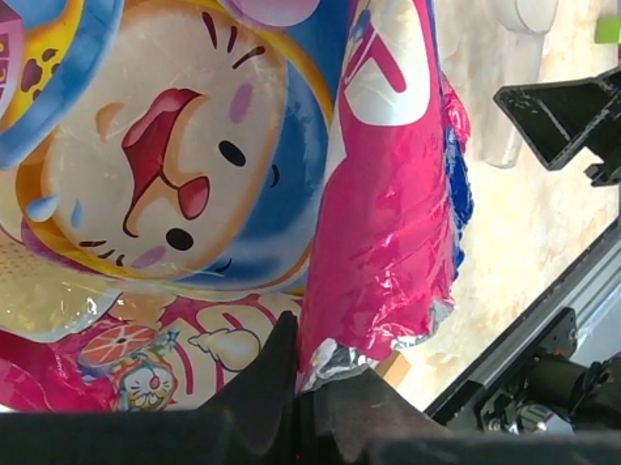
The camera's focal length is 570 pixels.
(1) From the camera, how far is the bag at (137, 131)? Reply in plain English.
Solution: Depth: 14.8cm.
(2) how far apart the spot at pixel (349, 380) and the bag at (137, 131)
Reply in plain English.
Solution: About 9.1cm, straight-line.
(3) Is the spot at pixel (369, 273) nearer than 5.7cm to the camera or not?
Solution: No.
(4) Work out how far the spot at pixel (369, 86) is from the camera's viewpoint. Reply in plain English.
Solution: I'd say 10.1cm.
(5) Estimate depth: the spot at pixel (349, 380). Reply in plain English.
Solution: Close to 9.4cm.
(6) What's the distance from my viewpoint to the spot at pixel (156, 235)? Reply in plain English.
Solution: Looks like 15.6cm.
